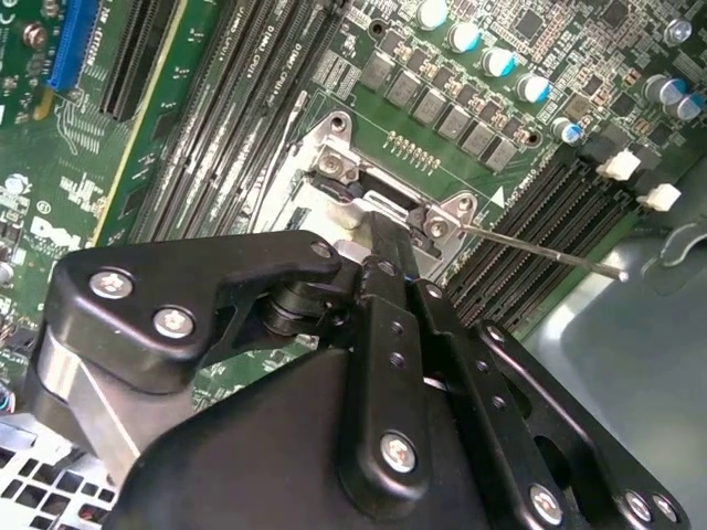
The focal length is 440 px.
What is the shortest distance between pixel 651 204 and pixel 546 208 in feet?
0.111

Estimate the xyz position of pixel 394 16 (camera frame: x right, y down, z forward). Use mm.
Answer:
(14, -79, 139)

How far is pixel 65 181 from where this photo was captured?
0.167m

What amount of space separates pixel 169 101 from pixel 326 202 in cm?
6.0

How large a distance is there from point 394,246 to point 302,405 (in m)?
0.089

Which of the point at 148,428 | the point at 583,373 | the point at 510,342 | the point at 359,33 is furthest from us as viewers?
the point at 583,373

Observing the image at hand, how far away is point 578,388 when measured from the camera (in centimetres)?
16.5

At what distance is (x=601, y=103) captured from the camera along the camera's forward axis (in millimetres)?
150

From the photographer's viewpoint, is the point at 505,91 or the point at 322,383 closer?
the point at 322,383

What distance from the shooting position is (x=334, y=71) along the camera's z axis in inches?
5.80

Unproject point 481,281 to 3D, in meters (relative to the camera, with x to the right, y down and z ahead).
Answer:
(0.054, 0.008, 0.183)

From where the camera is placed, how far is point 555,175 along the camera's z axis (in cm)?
15.9

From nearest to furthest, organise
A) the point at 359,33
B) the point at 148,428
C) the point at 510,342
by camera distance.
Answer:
the point at 148,428, the point at 510,342, the point at 359,33

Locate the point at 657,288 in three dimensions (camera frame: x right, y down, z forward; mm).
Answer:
(111, 9, 157)

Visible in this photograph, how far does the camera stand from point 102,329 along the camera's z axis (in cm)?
6.3

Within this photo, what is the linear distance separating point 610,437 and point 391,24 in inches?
5.20

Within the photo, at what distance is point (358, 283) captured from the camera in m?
0.117

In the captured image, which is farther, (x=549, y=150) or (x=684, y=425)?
(x=549, y=150)

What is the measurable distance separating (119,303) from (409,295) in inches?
3.21

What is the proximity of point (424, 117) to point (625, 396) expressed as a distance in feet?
0.383

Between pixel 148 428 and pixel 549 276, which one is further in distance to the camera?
pixel 549 276

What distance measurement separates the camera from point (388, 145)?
0.159m

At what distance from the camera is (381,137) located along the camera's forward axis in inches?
6.20
